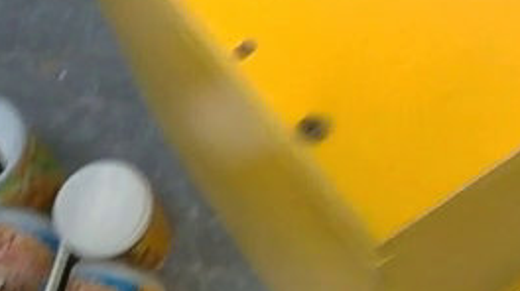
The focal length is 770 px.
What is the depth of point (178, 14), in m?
0.223
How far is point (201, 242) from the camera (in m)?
0.569
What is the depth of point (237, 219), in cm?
46.1
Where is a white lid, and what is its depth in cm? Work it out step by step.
Position in the image: (101, 213)
Endpoints: (67, 244), (138, 173)
Apparent size = sqrt((138 - 67)^2 + (244 - 173)^2) = 100 px
Real size: about 6.6 cm
Depth = focal length * real size / apparent size = 770 * 6.6 / 100 = 50.8 cm
